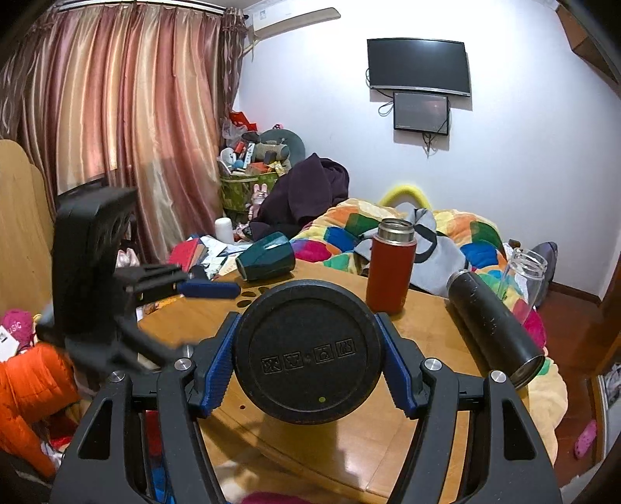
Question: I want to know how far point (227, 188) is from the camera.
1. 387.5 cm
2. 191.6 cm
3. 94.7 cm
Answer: 2. 191.6 cm

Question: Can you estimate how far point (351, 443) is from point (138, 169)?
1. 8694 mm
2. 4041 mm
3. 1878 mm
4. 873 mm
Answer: 3. 1878 mm

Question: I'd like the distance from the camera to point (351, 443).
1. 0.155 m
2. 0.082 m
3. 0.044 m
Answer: 1. 0.155 m

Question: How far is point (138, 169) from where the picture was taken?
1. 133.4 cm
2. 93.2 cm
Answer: 1. 133.4 cm

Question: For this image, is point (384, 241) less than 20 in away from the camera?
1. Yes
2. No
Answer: 1. Yes

